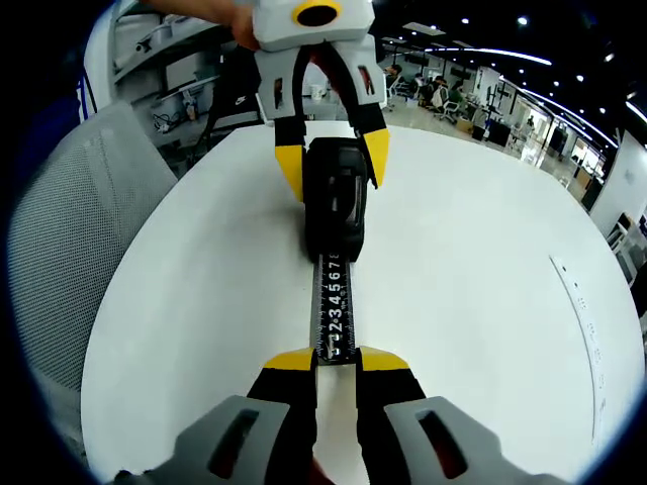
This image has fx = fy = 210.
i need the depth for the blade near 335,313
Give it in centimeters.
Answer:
13.3cm
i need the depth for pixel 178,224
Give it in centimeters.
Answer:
21.0cm
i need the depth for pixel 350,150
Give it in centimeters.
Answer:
14.2cm
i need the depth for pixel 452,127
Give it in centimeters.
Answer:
332.8cm
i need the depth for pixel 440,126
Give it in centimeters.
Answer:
322.6cm
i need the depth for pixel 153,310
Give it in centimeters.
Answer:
13.6cm
